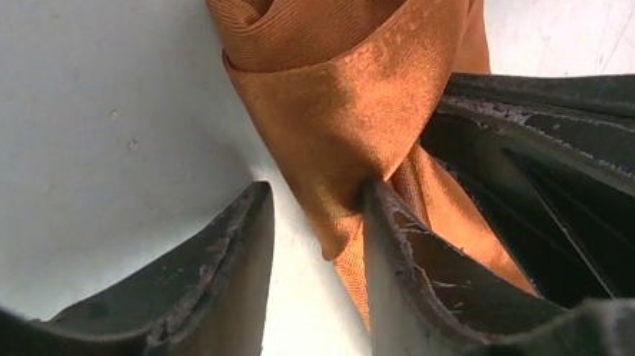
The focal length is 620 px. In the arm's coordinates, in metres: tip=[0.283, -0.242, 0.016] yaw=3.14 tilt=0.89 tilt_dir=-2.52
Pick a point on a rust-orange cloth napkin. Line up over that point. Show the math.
Rust-orange cloth napkin: at (346, 9)
Going straight down, the gripper lands at: (307, 191)
Gap right in the picture ≈ 0.001 m
Gap up in the picture ≈ 0.047 m
Picture right, in the arm's axes = (cos(yaw), sin(yaw)) = (cos(3.14), sin(3.14)) = (-1.000, 0.002)
Picture up, in the arm's axes = (-sin(yaw), cos(yaw)) = (-0.002, -1.000)
Move = gap right × picture right + gap up × picture up = 0.001 × (-1.000, 0.002) + 0.047 × (-0.002, -1.000) = (-0.001, -0.047) m
Target = tip + move = (0.283, -0.242) + (-0.001, -0.047) = (0.282, -0.289) m
Length of the move = √((-0.001)² + (-0.047)²) = 0.047 m
Lined up to begin with (within 0.02 m)? 0.047 ≥ 0.02, so no
